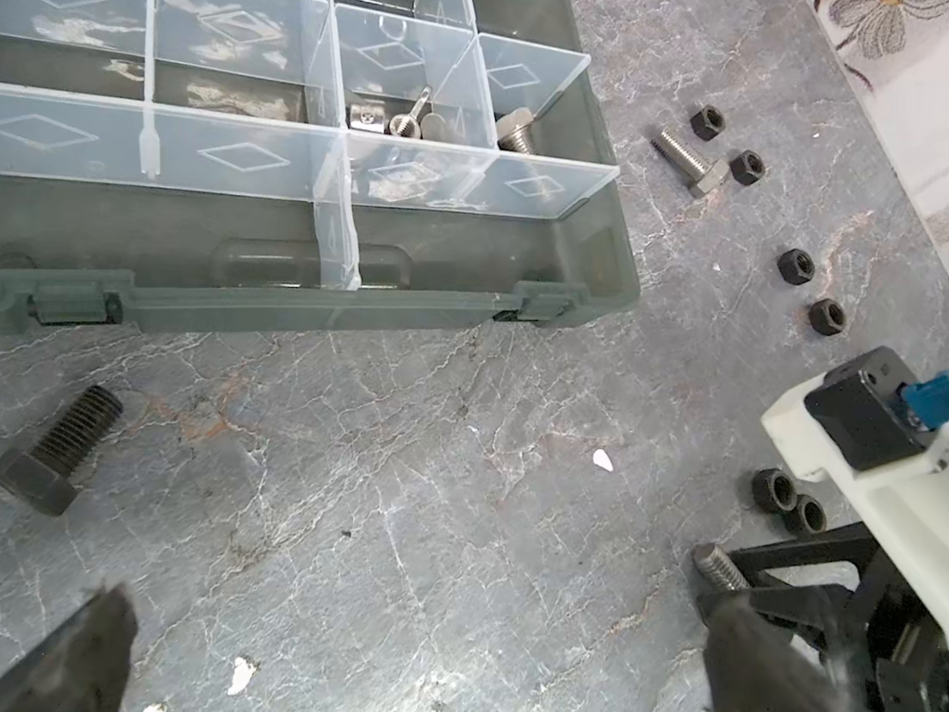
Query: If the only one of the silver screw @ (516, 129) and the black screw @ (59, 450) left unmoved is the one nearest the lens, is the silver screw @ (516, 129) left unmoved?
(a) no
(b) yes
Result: (a) no
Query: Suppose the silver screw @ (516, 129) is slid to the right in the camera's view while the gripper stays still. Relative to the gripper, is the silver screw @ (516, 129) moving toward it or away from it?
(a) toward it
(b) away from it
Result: (b) away from it
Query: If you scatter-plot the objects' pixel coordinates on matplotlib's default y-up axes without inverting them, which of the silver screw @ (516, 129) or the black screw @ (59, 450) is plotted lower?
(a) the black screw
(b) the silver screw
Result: (b) the silver screw
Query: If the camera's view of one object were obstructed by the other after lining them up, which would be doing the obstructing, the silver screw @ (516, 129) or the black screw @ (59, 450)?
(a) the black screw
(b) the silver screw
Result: (a) the black screw
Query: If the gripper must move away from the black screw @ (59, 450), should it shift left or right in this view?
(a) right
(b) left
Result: (a) right
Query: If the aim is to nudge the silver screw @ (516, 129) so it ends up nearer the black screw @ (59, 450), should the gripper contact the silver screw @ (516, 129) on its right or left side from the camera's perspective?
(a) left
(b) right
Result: (b) right
